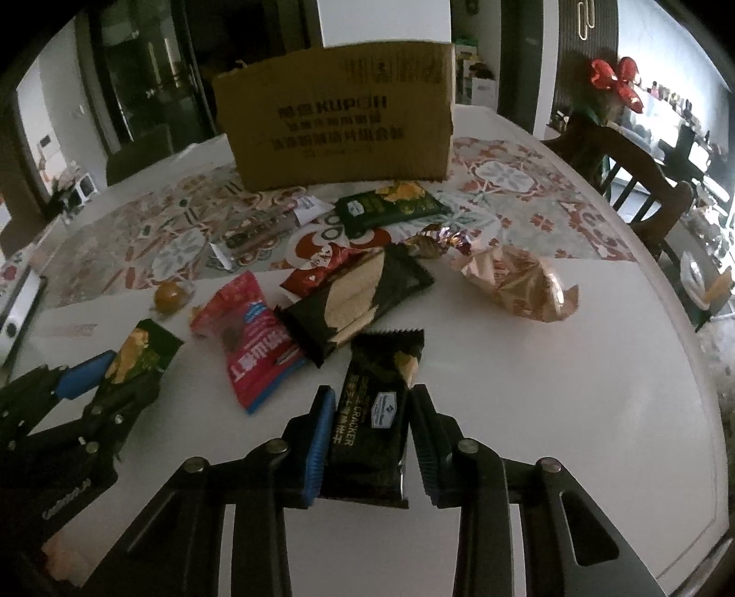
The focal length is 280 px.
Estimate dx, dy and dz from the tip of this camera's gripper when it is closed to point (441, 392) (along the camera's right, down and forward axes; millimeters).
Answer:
(34, 2, 9)

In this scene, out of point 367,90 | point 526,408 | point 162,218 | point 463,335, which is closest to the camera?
point 526,408

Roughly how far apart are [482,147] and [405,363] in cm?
36.4

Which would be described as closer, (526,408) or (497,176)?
(526,408)

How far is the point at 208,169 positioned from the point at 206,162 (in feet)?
0.218

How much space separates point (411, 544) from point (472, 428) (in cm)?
6.4

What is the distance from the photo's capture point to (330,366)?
5.99 inches

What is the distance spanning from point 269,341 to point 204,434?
0.068 metres

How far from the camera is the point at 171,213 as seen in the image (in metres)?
0.304

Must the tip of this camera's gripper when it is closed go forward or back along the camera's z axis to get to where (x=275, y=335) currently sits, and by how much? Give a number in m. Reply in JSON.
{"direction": "forward", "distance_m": 0.019}

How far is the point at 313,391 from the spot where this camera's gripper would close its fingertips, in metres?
0.036

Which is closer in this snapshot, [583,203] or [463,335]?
[463,335]

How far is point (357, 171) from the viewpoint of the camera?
26.3cm

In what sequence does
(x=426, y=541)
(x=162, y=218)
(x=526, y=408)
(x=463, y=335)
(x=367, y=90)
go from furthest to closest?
(x=162, y=218)
(x=367, y=90)
(x=463, y=335)
(x=526, y=408)
(x=426, y=541)

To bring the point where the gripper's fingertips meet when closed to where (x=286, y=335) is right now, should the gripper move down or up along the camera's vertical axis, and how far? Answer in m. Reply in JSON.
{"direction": "up", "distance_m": 0.026}

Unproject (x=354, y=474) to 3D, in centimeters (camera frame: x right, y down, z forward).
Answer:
(-0.6, 5.1, 8.1)

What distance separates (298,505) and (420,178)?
0.948 ft

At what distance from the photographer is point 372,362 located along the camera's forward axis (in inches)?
4.86

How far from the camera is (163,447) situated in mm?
124

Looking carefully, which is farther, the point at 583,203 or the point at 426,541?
the point at 583,203

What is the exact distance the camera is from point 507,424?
4.89 inches

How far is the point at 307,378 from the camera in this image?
149 millimetres

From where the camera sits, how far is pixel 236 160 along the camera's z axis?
250 mm

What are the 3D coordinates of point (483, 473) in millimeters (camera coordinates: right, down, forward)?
(28, 39, 59)

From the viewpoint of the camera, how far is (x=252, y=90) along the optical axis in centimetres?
18.3

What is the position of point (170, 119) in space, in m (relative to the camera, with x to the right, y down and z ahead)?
(-1.228, -1.200, 1.072)

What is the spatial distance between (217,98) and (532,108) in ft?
9.526
